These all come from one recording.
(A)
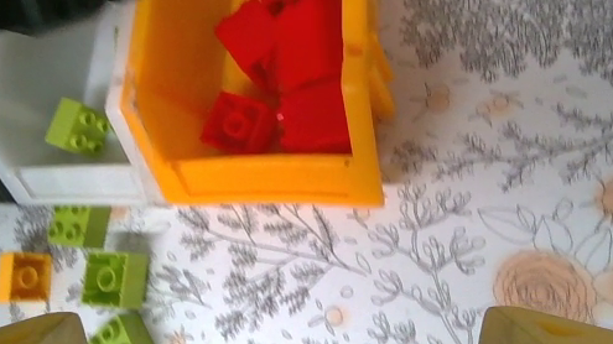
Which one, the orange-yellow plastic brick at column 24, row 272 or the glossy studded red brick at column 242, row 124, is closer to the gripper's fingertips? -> glossy studded red brick
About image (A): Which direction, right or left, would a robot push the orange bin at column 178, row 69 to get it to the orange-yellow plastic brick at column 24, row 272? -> left
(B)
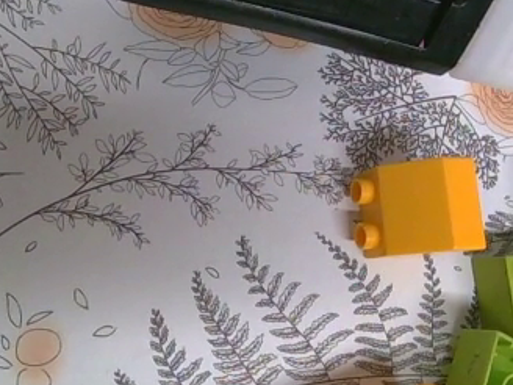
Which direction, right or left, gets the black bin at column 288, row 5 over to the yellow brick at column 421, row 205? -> right
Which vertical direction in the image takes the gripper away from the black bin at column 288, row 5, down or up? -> down
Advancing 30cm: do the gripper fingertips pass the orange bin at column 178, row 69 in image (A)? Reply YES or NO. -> YES
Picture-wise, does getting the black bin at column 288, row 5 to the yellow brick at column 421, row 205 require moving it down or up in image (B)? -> down
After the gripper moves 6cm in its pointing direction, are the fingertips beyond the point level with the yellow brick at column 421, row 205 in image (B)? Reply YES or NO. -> NO
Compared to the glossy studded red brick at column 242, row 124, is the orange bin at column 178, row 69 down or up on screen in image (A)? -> up
